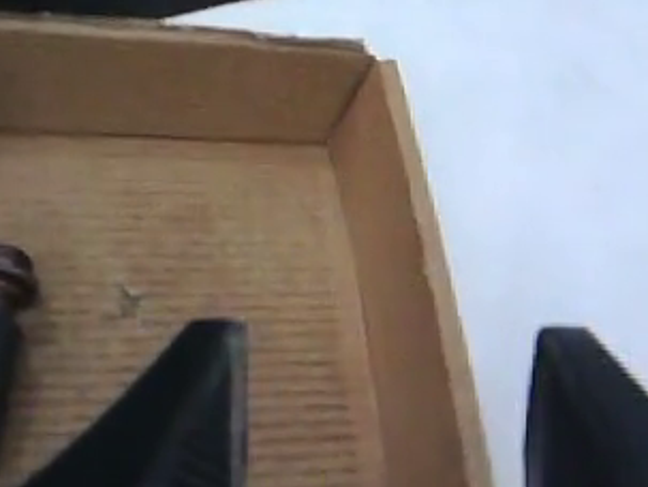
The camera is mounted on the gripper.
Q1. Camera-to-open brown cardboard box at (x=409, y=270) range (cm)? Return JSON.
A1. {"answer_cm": 26.9}

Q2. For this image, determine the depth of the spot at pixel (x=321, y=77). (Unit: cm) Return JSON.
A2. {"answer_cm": 30.4}

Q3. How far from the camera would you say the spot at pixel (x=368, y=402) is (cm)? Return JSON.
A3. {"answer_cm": 28.0}

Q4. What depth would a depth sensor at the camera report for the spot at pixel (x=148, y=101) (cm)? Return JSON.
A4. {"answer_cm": 30.3}

